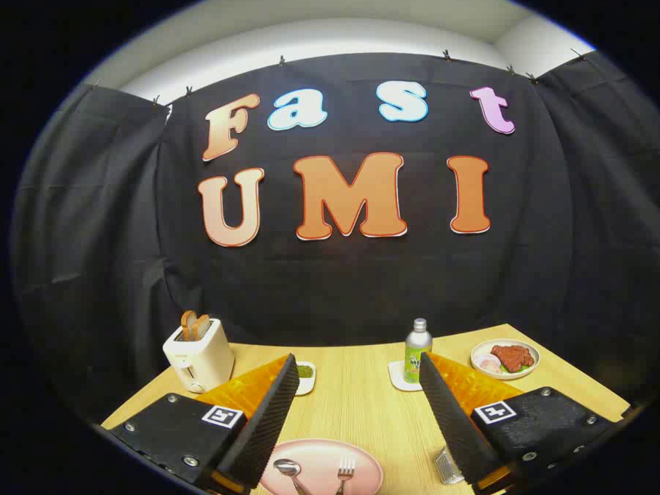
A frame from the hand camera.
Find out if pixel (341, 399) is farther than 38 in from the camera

No

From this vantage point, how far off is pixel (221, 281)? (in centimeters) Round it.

82 cm

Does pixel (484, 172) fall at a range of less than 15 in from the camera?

No

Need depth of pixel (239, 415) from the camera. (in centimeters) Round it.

6 cm

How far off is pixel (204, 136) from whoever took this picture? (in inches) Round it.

32 in

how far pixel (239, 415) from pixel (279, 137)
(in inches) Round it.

34 in

